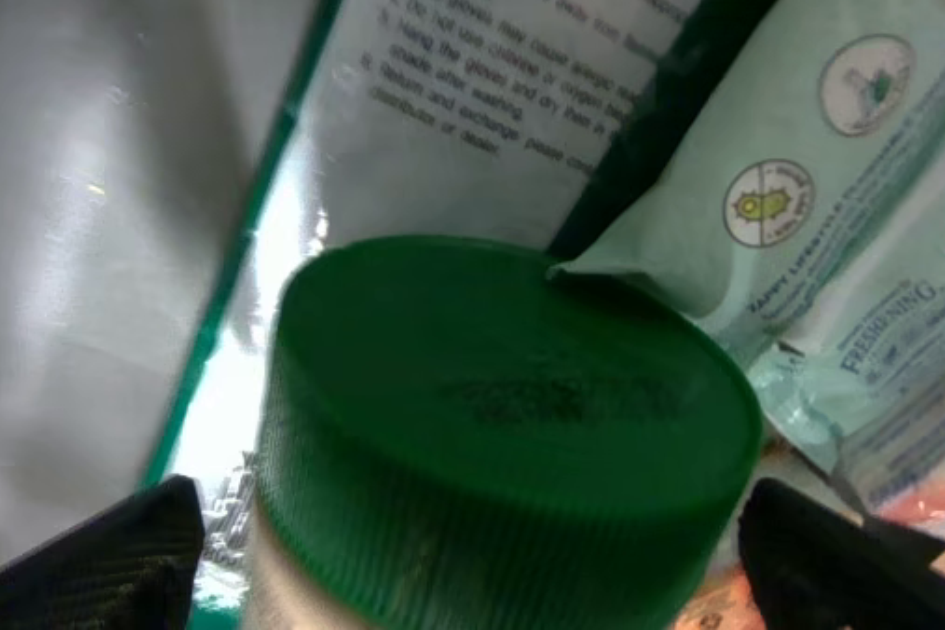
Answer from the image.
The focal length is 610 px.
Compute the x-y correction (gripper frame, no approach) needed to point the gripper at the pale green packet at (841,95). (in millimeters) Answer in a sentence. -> Translate 53 mm right and 60 mm up.
